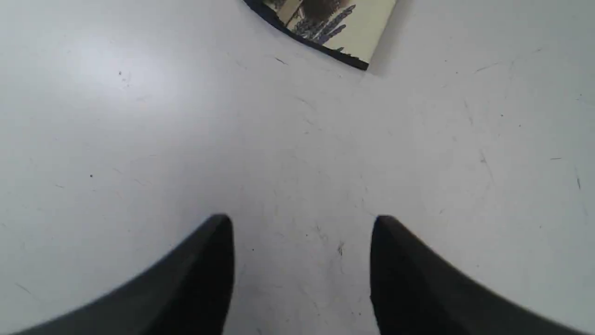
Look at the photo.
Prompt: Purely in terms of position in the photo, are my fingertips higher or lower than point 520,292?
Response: higher

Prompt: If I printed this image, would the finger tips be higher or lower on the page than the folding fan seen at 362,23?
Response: lower

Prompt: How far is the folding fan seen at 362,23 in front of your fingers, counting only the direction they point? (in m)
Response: about 0.174m

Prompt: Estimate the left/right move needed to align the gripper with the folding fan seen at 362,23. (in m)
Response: right by 0.039m

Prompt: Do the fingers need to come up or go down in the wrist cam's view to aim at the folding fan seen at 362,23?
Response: up

